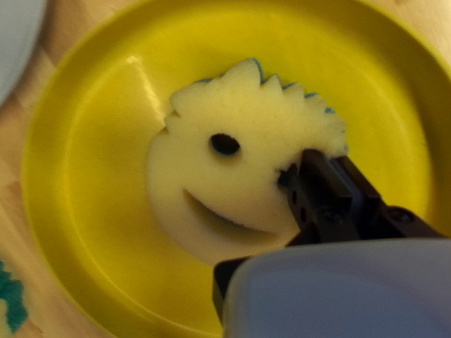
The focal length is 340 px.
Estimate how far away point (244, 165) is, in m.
0.162
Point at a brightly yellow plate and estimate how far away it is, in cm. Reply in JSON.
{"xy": [331, 43], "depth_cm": 16.6}
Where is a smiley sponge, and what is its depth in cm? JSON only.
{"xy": [246, 121], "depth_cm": 15.4}
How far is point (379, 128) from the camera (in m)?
0.177
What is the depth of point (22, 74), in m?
0.206
